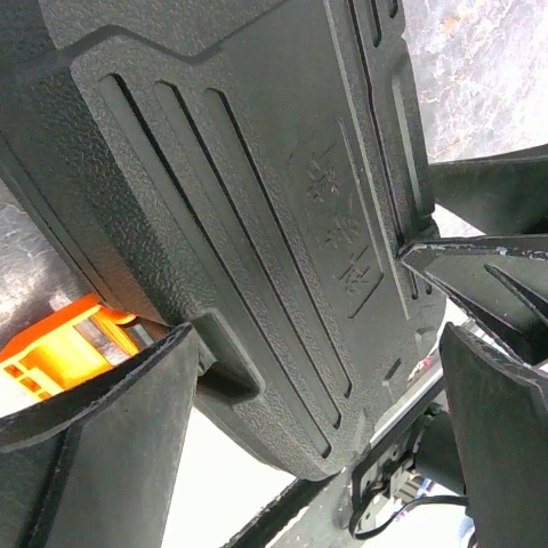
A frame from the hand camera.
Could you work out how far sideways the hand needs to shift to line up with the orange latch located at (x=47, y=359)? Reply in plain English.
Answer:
The off-center distance of the orange latch located at (x=47, y=359) from the gripper centerline is 93 millimeters left.
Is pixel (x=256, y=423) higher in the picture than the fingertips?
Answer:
No.
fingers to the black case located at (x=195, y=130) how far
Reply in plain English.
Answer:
The gap from the gripper tips to the black case located at (x=195, y=130) is around 68 millimeters.
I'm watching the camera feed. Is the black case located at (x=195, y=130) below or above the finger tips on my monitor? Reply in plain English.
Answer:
In the 2D image, the black case located at (x=195, y=130) is above the finger tips.
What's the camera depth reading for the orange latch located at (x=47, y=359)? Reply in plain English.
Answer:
Along the camera's viewing axis, the orange latch located at (x=47, y=359) is 168 millimeters out.
